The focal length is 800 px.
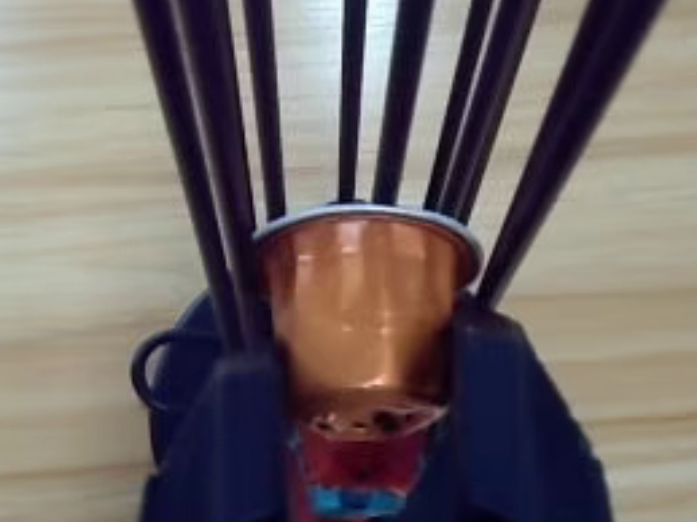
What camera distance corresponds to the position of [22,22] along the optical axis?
11.86 inches

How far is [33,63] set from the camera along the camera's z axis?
29.3 cm

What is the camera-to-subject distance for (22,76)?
0.953ft

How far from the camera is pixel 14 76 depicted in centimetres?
29.0

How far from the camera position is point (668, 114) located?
11.60 inches

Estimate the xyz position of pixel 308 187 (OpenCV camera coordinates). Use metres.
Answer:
(-0.013, -0.024, 0.274)

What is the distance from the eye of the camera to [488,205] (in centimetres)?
27.2

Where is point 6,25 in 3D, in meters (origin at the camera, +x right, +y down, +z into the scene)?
(-0.121, -0.083, 0.300)

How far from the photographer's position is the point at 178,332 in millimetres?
234

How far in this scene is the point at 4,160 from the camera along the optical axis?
0.27m

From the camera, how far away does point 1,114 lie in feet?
0.93
